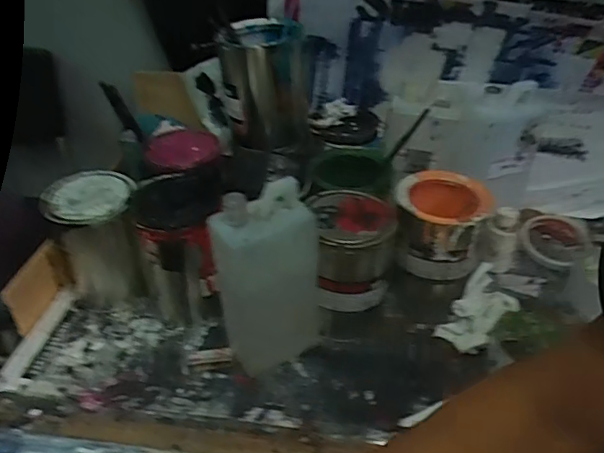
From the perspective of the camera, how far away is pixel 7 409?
56.9 centimetres

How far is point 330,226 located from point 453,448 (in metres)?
0.292

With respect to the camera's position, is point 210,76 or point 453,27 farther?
point 210,76

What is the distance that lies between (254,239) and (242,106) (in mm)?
246

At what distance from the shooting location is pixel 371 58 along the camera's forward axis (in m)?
0.741

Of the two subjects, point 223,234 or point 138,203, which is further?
point 138,203

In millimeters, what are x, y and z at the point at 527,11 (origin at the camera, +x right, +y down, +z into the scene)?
(268, -255, 627)

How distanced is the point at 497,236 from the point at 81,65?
30.03 inches

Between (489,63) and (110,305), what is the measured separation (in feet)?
1.936

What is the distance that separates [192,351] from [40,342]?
7.57 inches

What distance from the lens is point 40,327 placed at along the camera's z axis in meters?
0.664

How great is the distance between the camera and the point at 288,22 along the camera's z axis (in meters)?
0.694

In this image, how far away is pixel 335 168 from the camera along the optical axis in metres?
0.713

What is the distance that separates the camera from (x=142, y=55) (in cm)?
91.4

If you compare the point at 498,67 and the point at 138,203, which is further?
the point at 498,67

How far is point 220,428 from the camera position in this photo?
0.547 metres

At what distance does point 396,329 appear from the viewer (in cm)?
65.0

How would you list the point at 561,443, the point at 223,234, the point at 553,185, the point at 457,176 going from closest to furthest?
1. the point at 561,443
2. the point at 223,234
3. the point at 457,176
4. the point at 553,185

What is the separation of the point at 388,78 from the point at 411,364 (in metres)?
0.398

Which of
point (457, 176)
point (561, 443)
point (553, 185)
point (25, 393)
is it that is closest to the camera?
point (561, 443)

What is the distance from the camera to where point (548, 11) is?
2.054 ft

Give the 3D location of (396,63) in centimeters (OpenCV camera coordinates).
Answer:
(13.2, -22.6, 73.6)

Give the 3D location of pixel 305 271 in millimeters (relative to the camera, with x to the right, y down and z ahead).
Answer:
(3, 47, 548)
